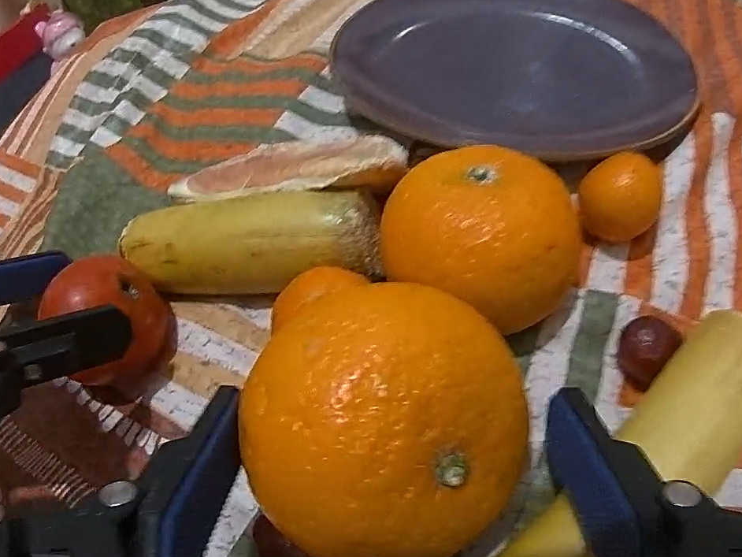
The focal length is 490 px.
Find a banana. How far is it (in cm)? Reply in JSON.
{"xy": [242, 245], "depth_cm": 16.1}
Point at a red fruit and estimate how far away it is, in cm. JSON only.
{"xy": [97, 280], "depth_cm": 14.4}
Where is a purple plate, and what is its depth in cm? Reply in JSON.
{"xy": [548, 67], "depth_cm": 23.1}
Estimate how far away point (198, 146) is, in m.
0.245
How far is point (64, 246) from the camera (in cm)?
19.6
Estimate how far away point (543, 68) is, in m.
0.231
